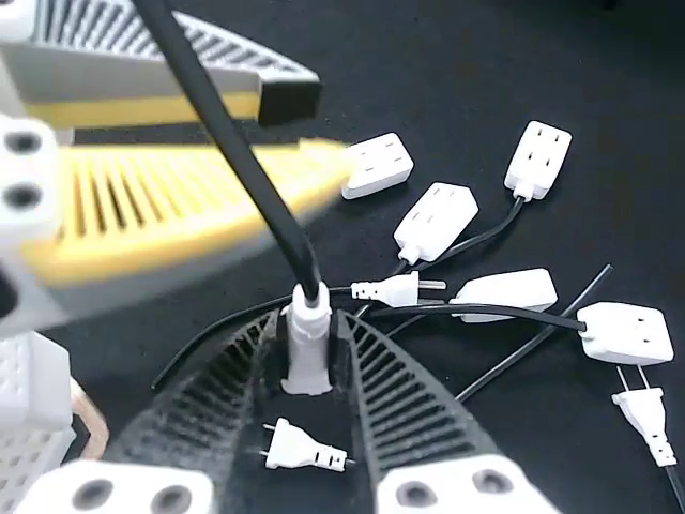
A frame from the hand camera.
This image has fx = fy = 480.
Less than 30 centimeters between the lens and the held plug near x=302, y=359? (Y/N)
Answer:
Y
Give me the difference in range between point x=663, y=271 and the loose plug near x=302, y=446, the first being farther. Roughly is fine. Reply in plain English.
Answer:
Close to 6 centimeters.
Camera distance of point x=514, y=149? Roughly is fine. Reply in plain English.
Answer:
Point x=514, y=149 sits about 34 centimeters away.
